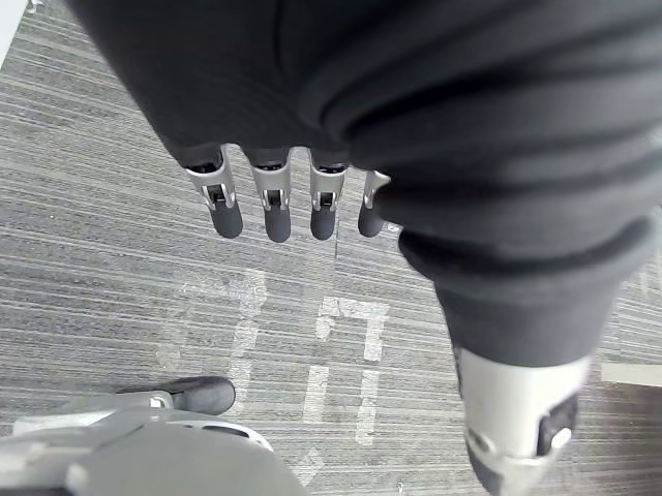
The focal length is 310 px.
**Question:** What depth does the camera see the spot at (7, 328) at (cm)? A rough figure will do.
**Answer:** 47

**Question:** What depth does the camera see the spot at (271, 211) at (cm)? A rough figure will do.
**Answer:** 17

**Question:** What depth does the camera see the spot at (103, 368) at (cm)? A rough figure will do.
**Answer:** 50

